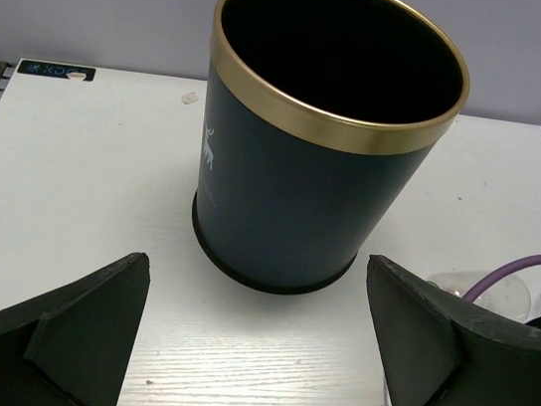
### Find the depth of the point at <63, 10>. (Unit: cm) No need to be exact. Just the number.
57

### Distance to the point at <244, 280> exceeds distance to the point at <1, 371> by how much? (Unit: cm) No need to be exact. Just the number.
39

### Need depth of the point at <31, 49> from the camera. (Unit: cm) No need to be exact. Just the number.
61

